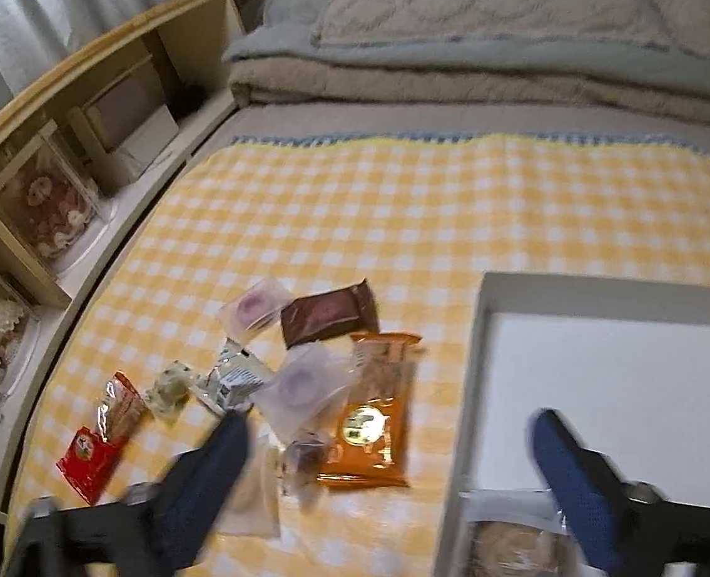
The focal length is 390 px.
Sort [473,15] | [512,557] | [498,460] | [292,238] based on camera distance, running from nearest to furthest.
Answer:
[512,557] → [498,460] → [292,238] → [473,15]

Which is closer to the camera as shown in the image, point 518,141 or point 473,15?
point 518,141

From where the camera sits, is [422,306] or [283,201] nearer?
[422,306]

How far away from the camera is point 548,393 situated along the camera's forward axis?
260 mm

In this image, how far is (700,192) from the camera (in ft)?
1.069

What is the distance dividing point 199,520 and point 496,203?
0.409 metres

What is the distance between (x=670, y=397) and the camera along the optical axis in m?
0.221

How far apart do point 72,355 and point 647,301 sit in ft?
1.994

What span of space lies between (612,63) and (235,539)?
836 mm

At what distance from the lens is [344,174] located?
501 millimetres

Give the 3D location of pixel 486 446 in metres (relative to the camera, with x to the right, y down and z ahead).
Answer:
(0.093, 0.114, 0.249)

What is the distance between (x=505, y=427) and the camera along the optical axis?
254 millimetres

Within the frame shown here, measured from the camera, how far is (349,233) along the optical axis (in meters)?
0.433

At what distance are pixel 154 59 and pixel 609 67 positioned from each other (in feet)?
3.399

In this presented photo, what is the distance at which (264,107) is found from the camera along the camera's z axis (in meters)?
0.745

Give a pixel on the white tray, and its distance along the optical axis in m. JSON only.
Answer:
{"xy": [635, 372], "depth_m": 0.245}

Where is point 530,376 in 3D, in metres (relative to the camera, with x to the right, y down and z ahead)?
(0.137, 0.068, 0.274)

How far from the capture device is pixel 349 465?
0.248 metres
